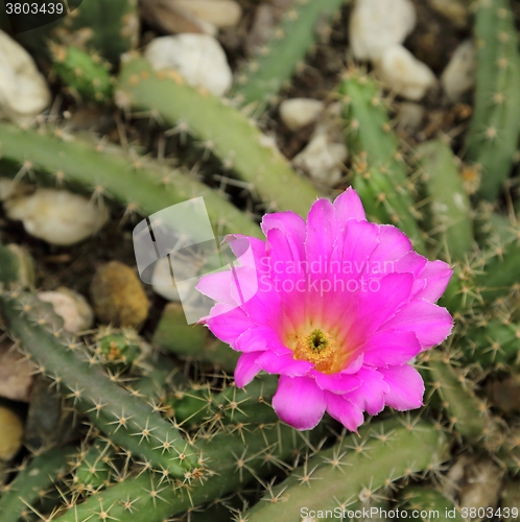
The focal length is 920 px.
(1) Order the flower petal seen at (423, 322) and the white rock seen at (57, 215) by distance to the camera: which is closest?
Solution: The flower petal is nearer.
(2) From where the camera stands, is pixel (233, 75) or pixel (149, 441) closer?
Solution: Closer: pixel (149, 441)
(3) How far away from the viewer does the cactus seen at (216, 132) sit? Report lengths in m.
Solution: That's 0.343 m.
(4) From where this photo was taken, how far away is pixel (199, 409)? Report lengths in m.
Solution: The depth is 0.296 m.
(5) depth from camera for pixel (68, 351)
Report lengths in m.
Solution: Its depth is about 0.306 m.
